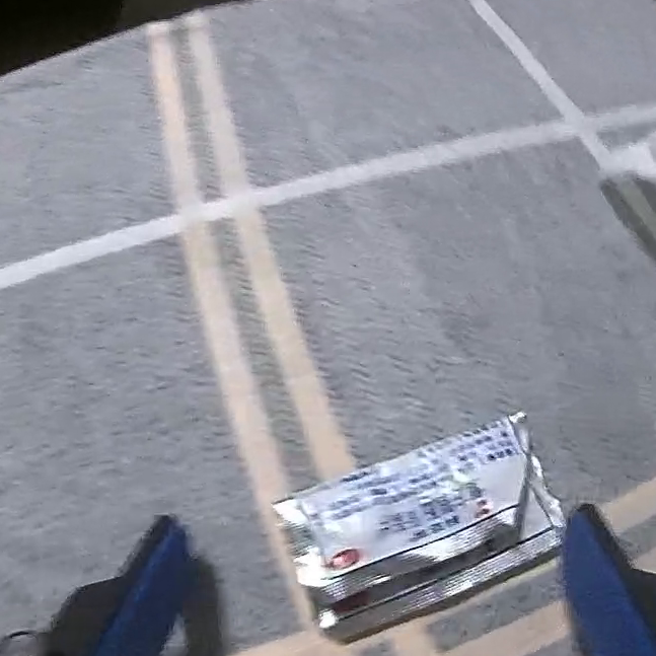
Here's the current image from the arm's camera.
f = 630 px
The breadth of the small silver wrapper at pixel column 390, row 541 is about 3.3 centimeters.
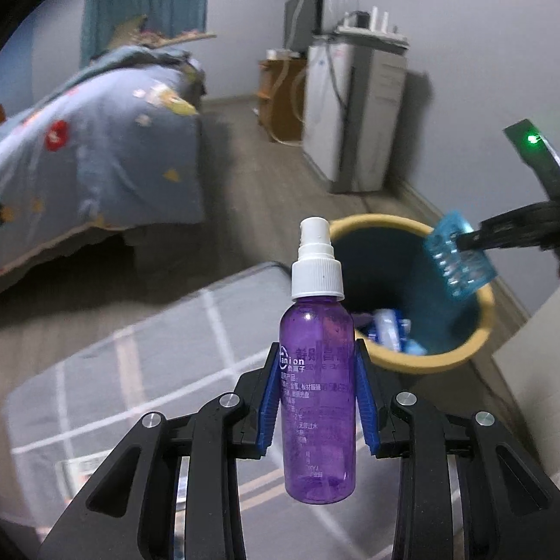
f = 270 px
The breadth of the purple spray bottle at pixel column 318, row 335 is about 2.9 centimeters.
